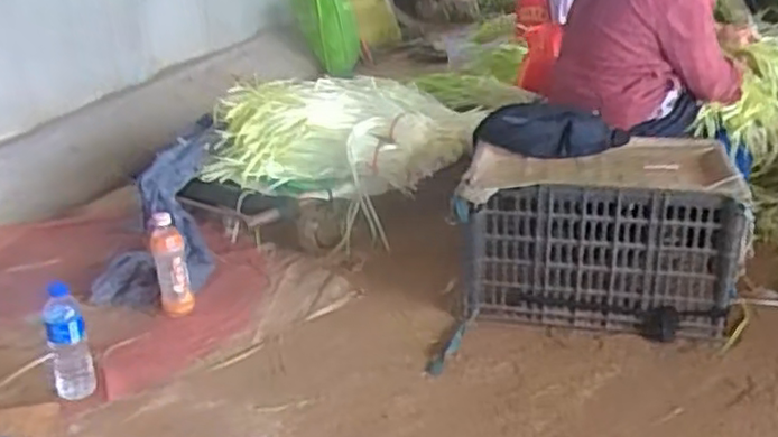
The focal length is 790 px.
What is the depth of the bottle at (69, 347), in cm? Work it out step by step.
Edges: (56, 281), (79, 399)
Physical size ≈ 21.0 cm
Size in the image = √((79 - 56)² + (399 - 281)²) = 120 px
Distance = focal length · physical size / size in the image = 790 · 21.0 / 120 = 138.2 cm
